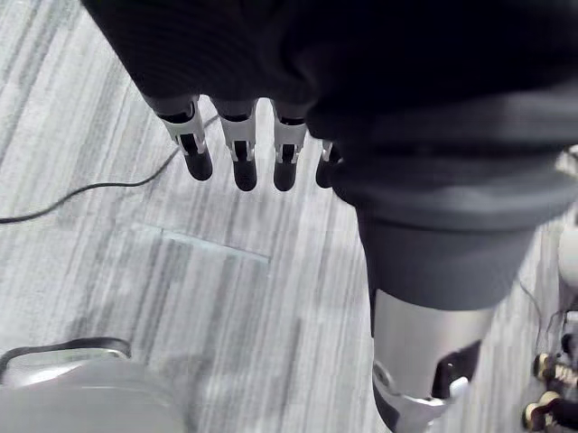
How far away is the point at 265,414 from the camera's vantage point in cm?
62.6

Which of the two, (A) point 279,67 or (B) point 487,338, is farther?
(B) point 487,338

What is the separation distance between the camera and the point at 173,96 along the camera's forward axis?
0.090 m

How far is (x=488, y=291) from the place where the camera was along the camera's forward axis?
0.060m

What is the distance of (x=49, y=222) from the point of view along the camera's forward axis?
1.556 ft

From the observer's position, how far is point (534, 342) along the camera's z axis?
3.869ft

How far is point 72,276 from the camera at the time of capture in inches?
19.09

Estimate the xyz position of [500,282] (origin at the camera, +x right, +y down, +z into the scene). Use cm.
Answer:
(4.6, 1.3, 6.2)

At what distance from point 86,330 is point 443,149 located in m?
0.630

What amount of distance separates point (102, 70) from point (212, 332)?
1.850ft

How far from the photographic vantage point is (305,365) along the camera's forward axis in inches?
26.68

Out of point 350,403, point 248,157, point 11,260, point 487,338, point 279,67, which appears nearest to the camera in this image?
point 279,67

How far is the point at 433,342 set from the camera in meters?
0.083

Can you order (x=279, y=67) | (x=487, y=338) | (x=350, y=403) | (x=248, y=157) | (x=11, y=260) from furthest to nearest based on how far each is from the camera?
(x=487, y=338)
(x=350, y=403)
(x=11, y=260)
(x=248, y=157)
(x=279, y=67)

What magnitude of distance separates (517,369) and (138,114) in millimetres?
1551

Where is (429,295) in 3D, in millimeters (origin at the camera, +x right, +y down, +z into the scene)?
(30, 16, 62)

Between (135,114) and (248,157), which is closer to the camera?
(248,157)

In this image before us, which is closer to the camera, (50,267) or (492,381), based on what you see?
(50,267)

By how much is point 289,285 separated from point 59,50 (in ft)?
2.139

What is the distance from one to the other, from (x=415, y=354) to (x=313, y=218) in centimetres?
62.9

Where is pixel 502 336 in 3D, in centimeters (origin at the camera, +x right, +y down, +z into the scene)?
(79.8, 43.5, 106.0)

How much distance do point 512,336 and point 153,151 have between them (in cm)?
140.8

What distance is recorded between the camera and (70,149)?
49.4cm
